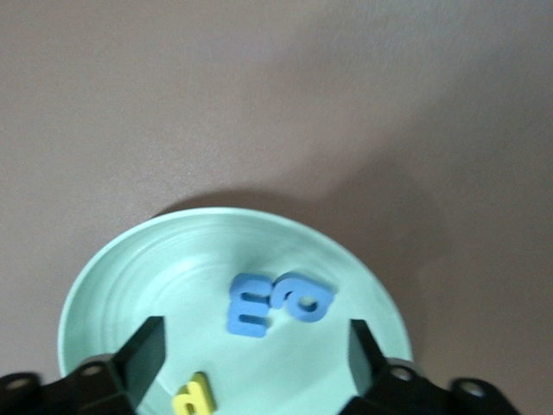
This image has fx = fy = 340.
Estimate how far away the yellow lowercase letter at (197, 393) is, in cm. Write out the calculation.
True size ≈ 2.2 cm
Edge pixels: (176, 393), (211, 393)
Apparent size = 211 − 176 = 35 px
Distance = focal length × true size ÷ apparent size = 340 × 2.2 ÷ 35 = 21.4 cm
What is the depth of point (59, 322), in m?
0.220
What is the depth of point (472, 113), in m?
0.172
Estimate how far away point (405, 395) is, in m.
0.096
